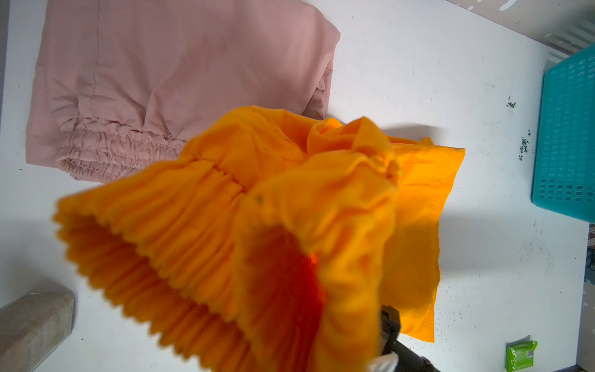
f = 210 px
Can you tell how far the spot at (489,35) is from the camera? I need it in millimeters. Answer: 409 millimeters
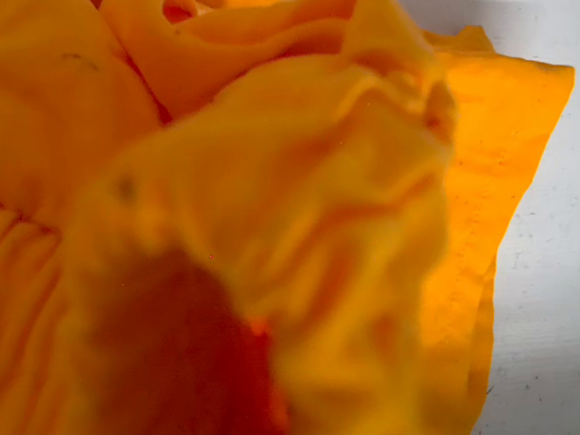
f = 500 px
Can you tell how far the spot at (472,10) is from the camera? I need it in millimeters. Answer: 328 millimeters
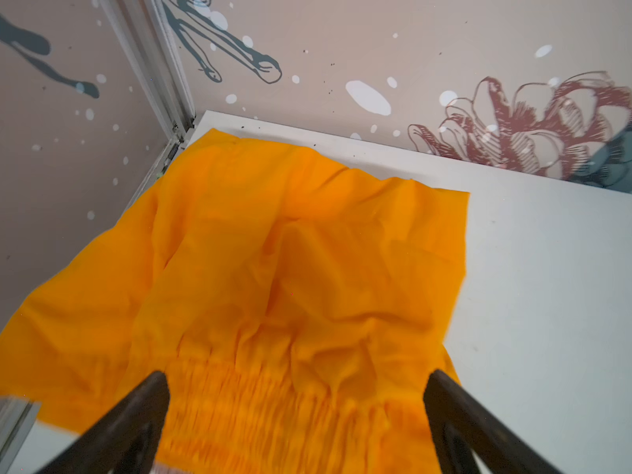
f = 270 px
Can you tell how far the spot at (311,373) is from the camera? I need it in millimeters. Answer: 174 millimeters
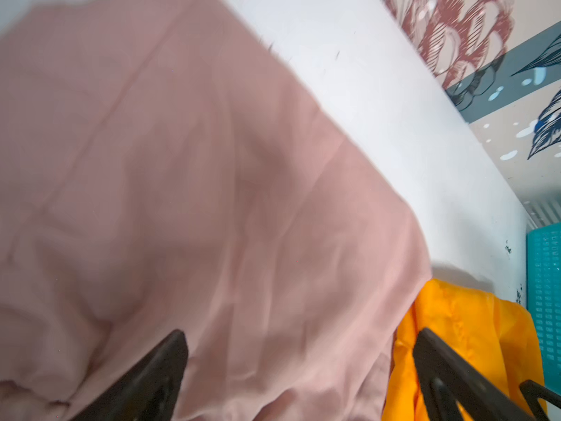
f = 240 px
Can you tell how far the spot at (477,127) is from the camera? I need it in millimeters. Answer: 420 millimeters
